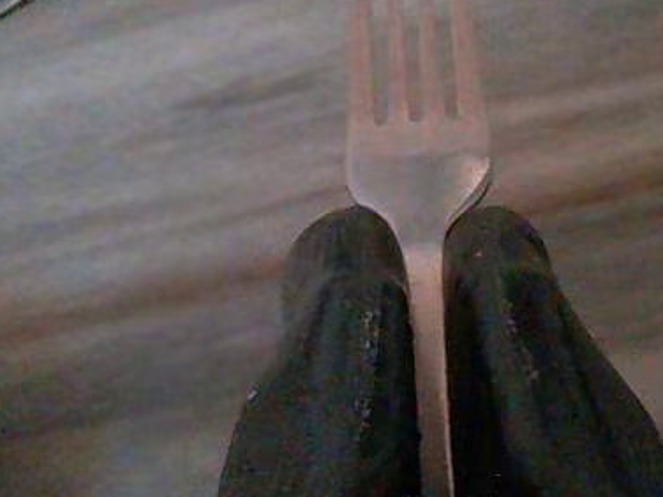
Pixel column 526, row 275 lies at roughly 0.075 m from the camera.
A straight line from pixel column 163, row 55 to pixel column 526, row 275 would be 0.181 m long.
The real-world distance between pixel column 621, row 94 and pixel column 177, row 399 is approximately 0.117 m.
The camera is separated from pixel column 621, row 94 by 0.161 m.
